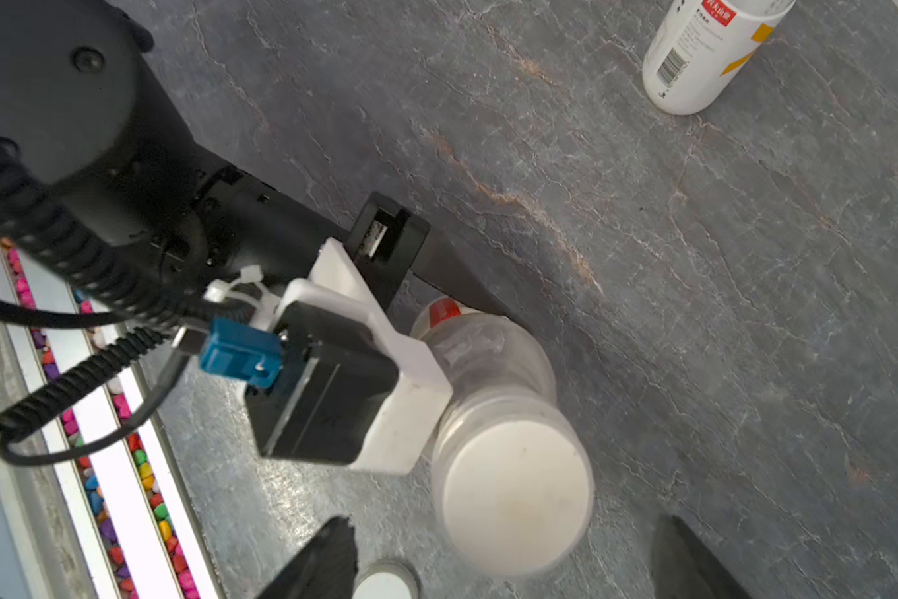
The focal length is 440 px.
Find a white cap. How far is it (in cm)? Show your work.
Pixel: (511, 471)
Edges: (437, 512), (585, 456)
Span in the image = √((585 − 437)² + (512 − 456)²) = 158 px
Real span ≈ 4.1 cm
Depth = focal length × real span ÷ span in the image = 440 × 4.1 ÷ 158 = 11.4 cm
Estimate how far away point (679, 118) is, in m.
0.374
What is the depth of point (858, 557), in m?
0.308
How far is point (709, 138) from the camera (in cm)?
37.2
